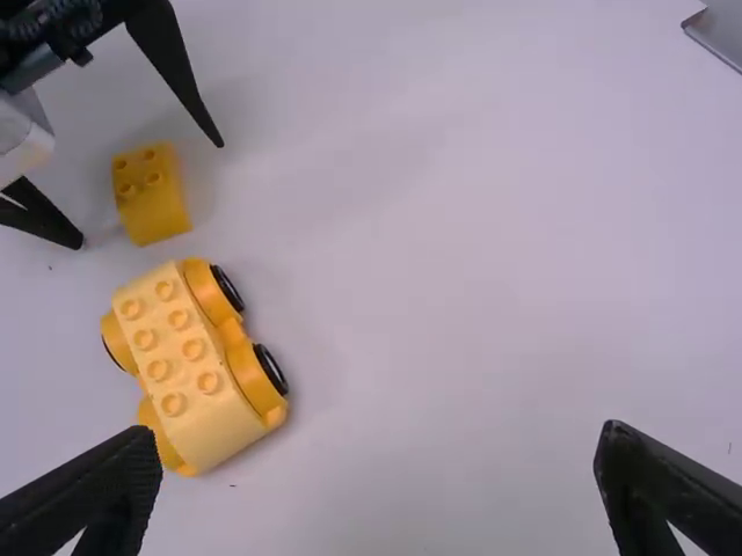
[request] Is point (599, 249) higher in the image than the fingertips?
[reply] Yes.
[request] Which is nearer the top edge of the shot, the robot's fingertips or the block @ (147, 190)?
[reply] The block @ (147, 190).
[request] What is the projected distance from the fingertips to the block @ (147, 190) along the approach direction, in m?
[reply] 0.169 m.
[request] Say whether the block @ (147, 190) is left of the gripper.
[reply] Yes.
